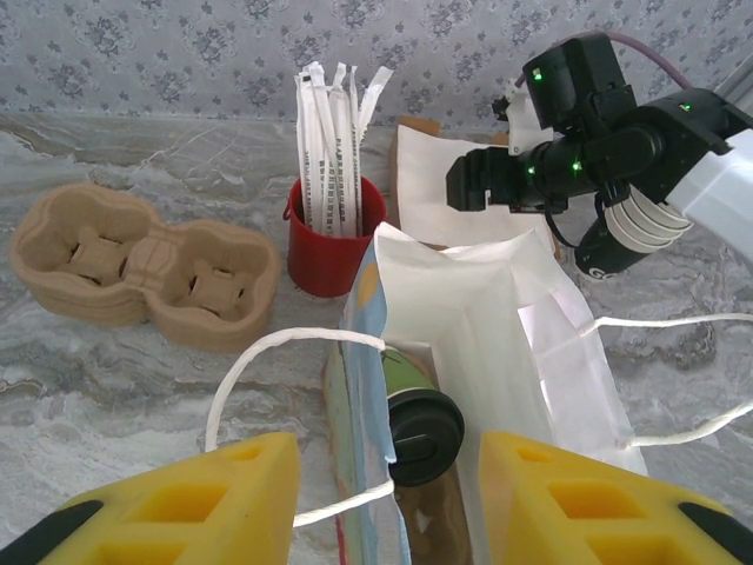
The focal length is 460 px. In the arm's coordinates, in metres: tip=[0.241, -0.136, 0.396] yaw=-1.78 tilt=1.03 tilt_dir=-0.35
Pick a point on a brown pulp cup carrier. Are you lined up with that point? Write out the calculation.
Brown pulp cup carrier: at (95, 253)
Going straight down, the gripper lands at: (291, 545)
Gap right in the image ≈ -0.210 m
Gap up in the image ≈ 0.229 m
Image right, in the arm's axes = (cos(yaw), sin(yaw)) = (cos(-1.78), sin(-1.78)) = (-0.208, -0.978)
Image up, in the arm's axes = (-sin(yaw), cos(yaw)) = (0.978, -0.208)
Move = gap right × image right + gap up × image up = -0.210 × (-0.208, -0.978) + 0.229 × (0.978, -0.208) = (0.268, 0.158) m
Target = tip + move = (0.241, -0.136) + (0.268, 0.158) = (0.509, 0.022) m
Distance to move = √(0.268² + 0.158²) = 0.311 m
Lined up (within 0.02 m)? 0.311 ≥ 0.02, so no
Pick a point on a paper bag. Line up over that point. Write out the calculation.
Paper bag: at (498, 312)
Going straight down, the gripper lands at: (291, 545)
Gap right in the image ≈ 0.125 m
Gap up in the image ≈ 0.146 m
Image right, in the arm's axes = (cos(yaw), sin(yaw)) = (cos(-1.78), sin(-1.78)) = (-0.208, -0.978)
Image up, in the arm's axes = (-sin(yaw), cos(yaw)) = (0.978, -0.208)
Move = gap right × image right + gap up × image up = 0.125 × (-0.208, -0.978) + 0.146 × (0.978, -0.208) = (0.117, -0.153) m
Target = tip + move = (0.241, -0.136) + (0.117, -0.153) = (0.358, -0.289) m
Distance to move = √(0.117² + (-0.153)²) = 0.193 m
Lined up already (within 0.02 m)? 0.193 ≥ 0.02, so no
